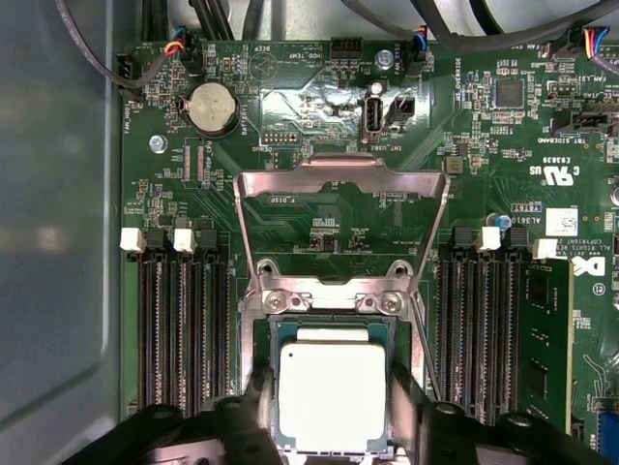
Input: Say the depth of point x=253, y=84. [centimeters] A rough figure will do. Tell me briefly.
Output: Looks like 16cm.
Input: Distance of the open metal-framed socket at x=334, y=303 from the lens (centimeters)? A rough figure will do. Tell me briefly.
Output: Roughly 15cm.
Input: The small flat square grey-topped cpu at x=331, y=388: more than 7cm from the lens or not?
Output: yes
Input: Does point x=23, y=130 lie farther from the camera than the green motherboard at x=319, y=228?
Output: no
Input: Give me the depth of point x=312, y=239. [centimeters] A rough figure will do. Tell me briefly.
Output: Depth: 16cm.
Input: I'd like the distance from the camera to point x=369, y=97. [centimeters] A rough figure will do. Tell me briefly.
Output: Point x=369, y=97 sits about 15cm away.
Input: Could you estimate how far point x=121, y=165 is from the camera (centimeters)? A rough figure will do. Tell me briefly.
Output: I'd say 16cm.
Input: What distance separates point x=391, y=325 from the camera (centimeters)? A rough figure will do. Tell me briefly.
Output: 16cm, roughly.
